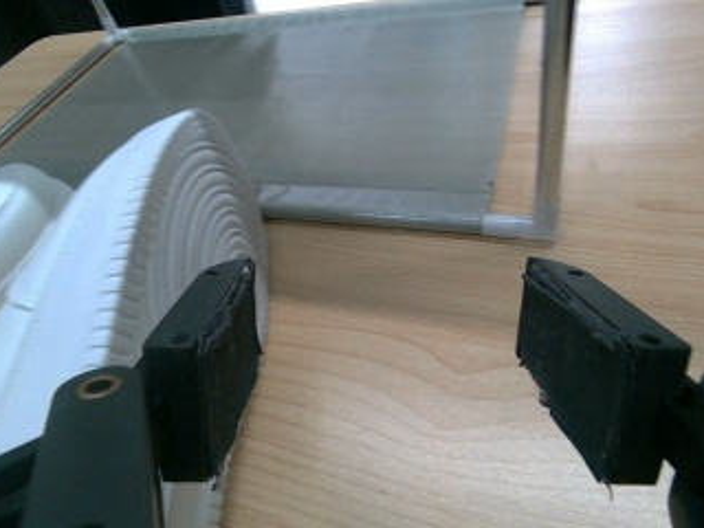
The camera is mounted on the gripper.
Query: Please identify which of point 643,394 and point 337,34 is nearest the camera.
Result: That's point 643,394.
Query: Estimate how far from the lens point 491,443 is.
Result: It's 18.3 centimetres away.
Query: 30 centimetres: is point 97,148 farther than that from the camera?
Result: Yes
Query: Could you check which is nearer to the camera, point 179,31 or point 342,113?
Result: Pretty sure it's point 342,113.
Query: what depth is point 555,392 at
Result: Around 8.7 centimetres.
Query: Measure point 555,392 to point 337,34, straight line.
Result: 41.0 centimetres or so.
